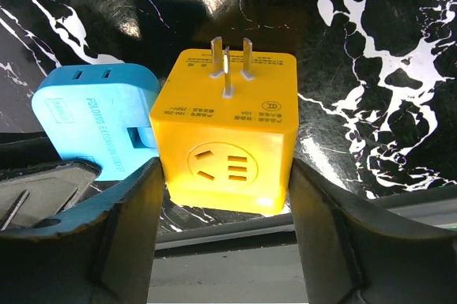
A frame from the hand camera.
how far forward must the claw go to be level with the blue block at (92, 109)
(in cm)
1.4 cm

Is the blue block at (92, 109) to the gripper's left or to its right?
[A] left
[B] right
[A] left

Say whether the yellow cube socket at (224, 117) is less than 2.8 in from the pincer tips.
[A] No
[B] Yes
[B] Yes

